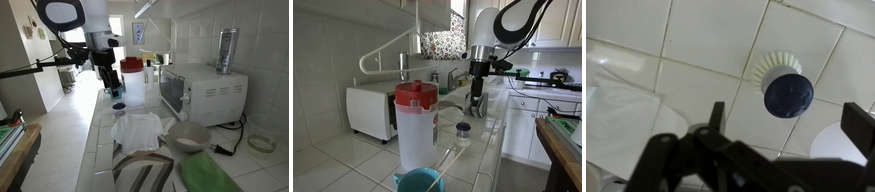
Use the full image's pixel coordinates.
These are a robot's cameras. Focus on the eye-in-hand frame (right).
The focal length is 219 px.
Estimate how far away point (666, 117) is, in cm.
31.8
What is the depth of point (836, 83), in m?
0.329
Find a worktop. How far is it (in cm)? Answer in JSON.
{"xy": [709, 22], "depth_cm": 27.2}
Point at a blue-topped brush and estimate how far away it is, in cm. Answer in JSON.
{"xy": [784, 87], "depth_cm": 23.9}
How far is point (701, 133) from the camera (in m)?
0.113
